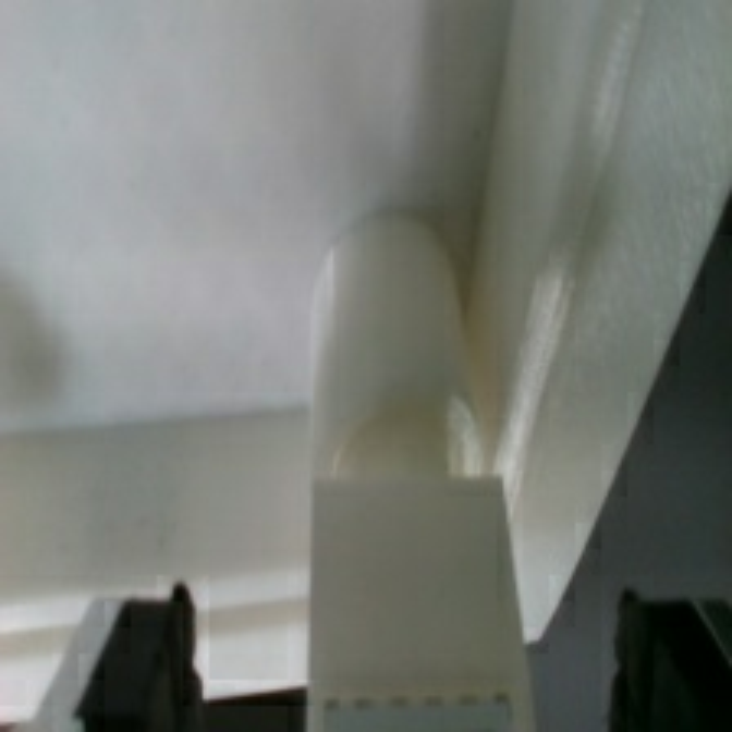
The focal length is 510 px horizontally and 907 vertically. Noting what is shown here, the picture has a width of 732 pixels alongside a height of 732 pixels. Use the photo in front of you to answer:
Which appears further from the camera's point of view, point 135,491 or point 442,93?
point 135,491

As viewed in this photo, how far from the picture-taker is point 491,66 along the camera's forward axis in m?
0.095

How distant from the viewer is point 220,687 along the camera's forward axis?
134 mm

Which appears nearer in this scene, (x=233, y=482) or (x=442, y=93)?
(x=442, y=93)

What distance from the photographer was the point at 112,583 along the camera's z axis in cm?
11.3

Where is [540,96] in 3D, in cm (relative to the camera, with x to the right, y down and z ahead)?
(2.7, -2.3, 8.1)

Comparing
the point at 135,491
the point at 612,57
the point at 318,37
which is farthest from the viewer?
the point at 135,491

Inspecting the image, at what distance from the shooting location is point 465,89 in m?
0.097

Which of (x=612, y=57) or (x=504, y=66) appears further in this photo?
(x=504, y=66)

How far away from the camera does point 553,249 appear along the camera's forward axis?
81 mm

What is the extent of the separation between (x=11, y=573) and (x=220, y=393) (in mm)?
49

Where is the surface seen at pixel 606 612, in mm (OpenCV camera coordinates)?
(95, 57, 209)

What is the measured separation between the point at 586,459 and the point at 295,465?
0.218ft

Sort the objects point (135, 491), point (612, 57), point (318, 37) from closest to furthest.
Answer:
point (612, 57)
point (318, 37)
point (135, 491)

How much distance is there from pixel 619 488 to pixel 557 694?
3.99 inches

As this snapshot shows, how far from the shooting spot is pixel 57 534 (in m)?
0.117

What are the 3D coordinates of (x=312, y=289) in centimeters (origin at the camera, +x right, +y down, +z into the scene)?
(-1.3, -0.9, 11.5)

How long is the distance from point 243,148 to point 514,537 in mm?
76

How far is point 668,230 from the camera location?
0.080 meters

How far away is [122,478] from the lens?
12.3 centimetres

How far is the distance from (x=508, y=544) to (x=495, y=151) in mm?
44

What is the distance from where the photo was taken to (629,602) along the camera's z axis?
8.2cm

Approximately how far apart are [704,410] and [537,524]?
0.071m
